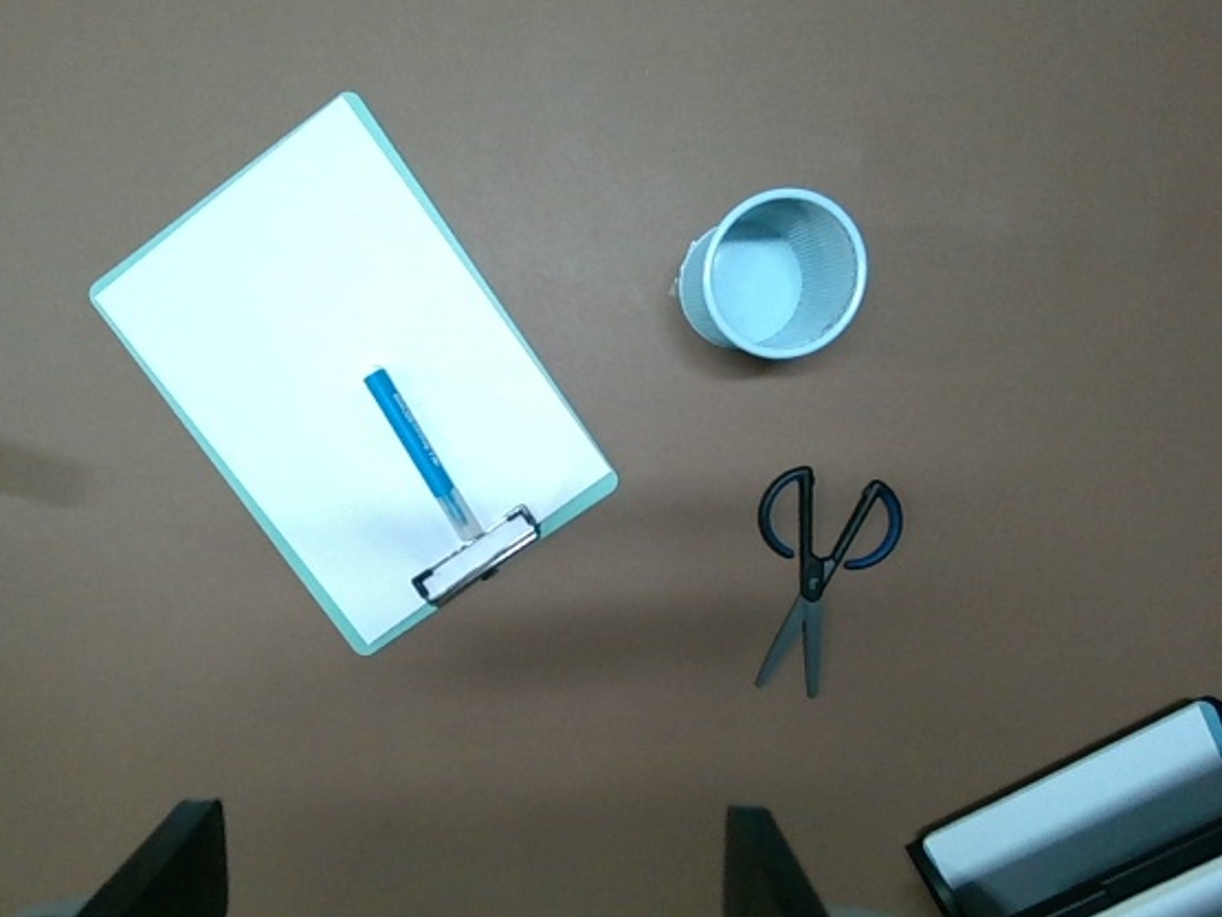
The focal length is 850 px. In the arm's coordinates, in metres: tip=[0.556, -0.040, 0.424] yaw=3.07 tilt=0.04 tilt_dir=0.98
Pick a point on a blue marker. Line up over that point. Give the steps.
Blue marker: at (418, 449)
Going straight down, the gripper lands at: (529, 514)
Error right in the picture ≈ -0.072 m
Error up in the picture ≈ 0.046 m
Picture right, in the arm's axes = (cos(yaw), sin(yaw)) = (cos(3.07), sin(3.07)) = (-0.997, 0.072)
Picture up, in the arm's axes = (-sin(yaw), cos(yaw)) = (-0.072, -0.997)
Move = error right * picture right + error up * picture up = -0.072 * (-0.997, 0.072) + 0.046 * (-0.072, -0.997) = (0.068, -0.051) m
Goal = tip + move = (0.556, -0.040) + (0.068, -0.051) = (0.624, -0.091) m
Distance to move = sqrt(0.068^2 + (-0.051)^2) = 0.085 m
Lined up to begin with (within 0.02 m)? 0.085 >= 0.02, so no
